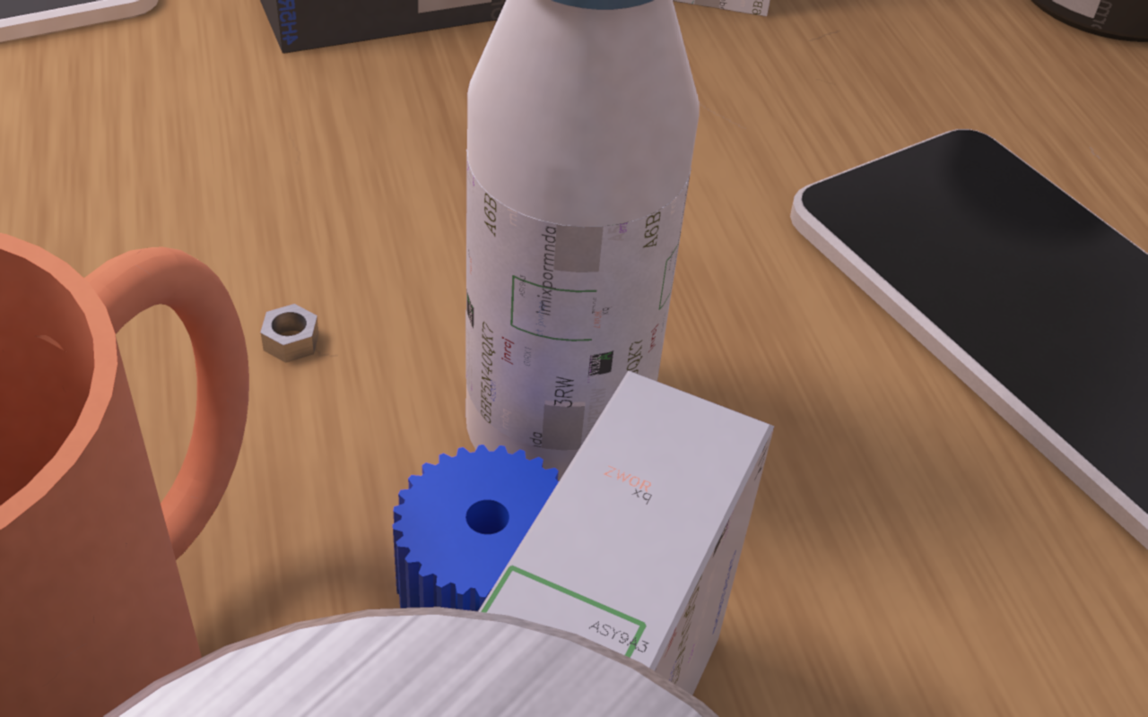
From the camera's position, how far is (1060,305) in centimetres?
35.2

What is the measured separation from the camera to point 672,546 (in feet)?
0.693

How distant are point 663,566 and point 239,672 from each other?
11.6cm

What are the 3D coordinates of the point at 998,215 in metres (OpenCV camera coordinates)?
(0.122, -0.041, 0.377)

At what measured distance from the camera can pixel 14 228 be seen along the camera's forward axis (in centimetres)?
35.9

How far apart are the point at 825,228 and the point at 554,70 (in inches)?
6.11

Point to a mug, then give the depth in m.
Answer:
(99, 489), 0.178 m

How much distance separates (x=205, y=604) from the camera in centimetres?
28.1

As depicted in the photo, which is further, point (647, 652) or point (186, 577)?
point (186, 577)

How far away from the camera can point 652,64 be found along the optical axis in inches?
9.27

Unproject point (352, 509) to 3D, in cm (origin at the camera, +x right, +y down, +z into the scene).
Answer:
(-5.1, 3.5, 30.1)

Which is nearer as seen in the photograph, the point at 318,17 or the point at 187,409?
the point at 187,409

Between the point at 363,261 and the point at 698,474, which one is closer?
the point at 698,474

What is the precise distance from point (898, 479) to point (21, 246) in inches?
8.11

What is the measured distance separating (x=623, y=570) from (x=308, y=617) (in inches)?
3.92

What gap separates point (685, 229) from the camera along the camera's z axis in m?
0.377

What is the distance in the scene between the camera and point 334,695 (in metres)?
0.099

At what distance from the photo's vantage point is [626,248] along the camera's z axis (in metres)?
0.256
